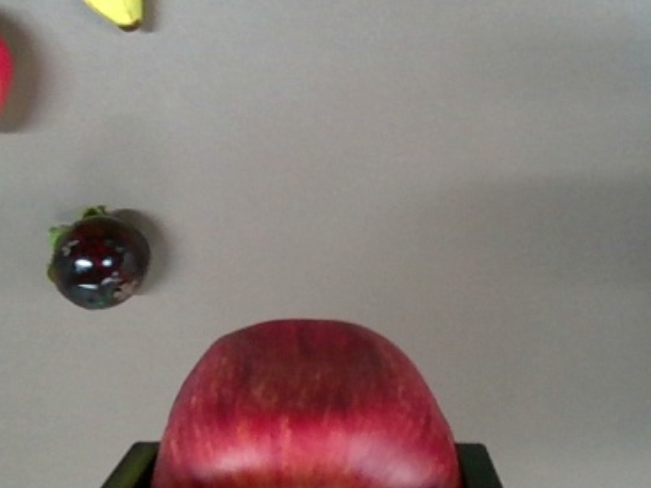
Does the width of the small dark red fruit at (99, 264) exceed 4 centimetres? (Y/N)
Answer:
Y.
Could you estimate how far the small dark red fruit at (99, 264) is from the camera in cm?
Answer:
42.0
